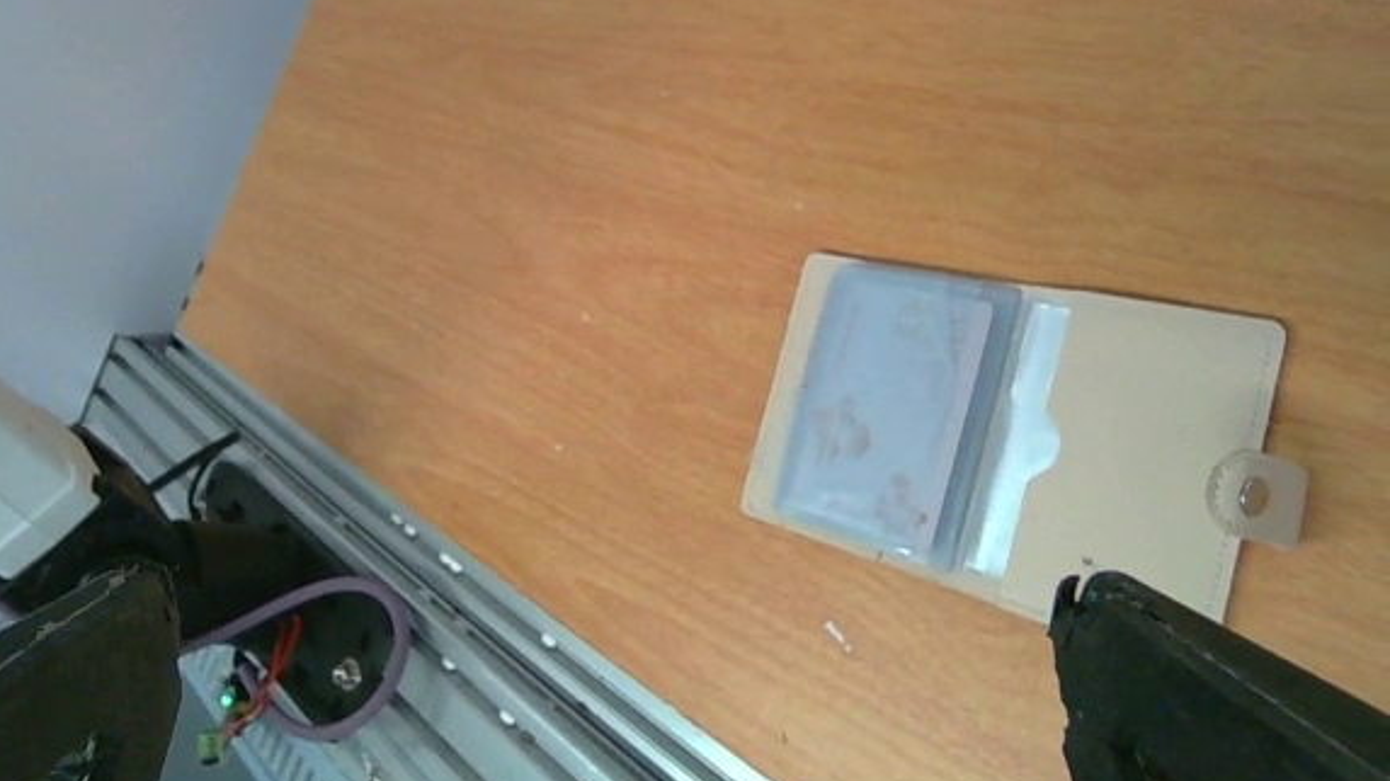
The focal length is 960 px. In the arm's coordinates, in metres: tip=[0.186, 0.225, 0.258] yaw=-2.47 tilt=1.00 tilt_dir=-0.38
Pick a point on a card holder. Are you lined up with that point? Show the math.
Card holder: pixel (993, 437)
Where the gripper would land if lowered vertically: (1132, 646)
Error right in the image ≈ -0.029 m
Error up in the image ≈ 0.064 m
Image right, in the arm's axes = (cos(yaw), sin(yaw)) = (cos(-2.47), sin(-2.47)) = (-0.783, -0.622)
Image up, in the arm's axes = (-sin(yaw), cos(yaw)) = (0.622, -0.783)
Move = error right · image right + error up · image up = -0.029 · (-0.783, -0.622) + 0.064 · (0.622, -0.783) = (0.063, -0.032) m
Goal = tip + move = (0.186, 0.225) + (0.063, -0.032) = (0.249, 0.193) m
Length of the move = √(0.063² + (-0.032)²) = 0.071 m
Lined up (within 0.02 m)? 0.071 ≥ 0.02, so no
